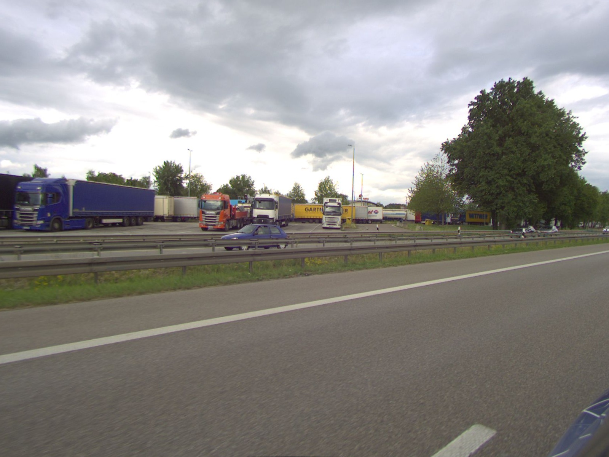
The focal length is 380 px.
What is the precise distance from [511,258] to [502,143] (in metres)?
55.7

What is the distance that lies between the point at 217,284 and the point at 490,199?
202 ft

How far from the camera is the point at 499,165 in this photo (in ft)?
190

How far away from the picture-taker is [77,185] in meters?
29.8

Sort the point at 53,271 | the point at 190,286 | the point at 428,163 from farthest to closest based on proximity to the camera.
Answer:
the point at 428,163
the point at 190,286
the point at 53,271

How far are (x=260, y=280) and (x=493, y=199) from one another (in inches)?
2381

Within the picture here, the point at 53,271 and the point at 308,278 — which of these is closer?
the point at 53,271

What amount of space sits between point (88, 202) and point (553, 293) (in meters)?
32.9

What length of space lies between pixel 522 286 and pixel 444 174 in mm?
59463

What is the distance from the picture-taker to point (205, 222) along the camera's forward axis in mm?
35244

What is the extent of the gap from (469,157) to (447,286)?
5998 centimetres

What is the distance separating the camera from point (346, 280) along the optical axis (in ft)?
32.6

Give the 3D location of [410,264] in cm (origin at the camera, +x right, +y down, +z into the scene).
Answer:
(391, 127, 1420)

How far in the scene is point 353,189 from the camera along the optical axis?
193 ft

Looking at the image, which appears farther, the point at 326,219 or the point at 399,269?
the point at 326,219

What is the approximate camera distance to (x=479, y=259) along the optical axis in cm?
1647

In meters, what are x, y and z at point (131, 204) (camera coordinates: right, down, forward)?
(-17.61, -2.33, 37.74)

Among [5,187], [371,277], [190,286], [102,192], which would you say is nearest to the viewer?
[190,286]

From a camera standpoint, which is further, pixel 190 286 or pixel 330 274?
pixel 330 274

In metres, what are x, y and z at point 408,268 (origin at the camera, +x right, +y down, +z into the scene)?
(3.45, 1.28, 12.77)

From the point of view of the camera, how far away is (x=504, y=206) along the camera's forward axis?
2439 inches

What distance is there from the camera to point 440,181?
218ft

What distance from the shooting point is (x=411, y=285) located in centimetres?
920
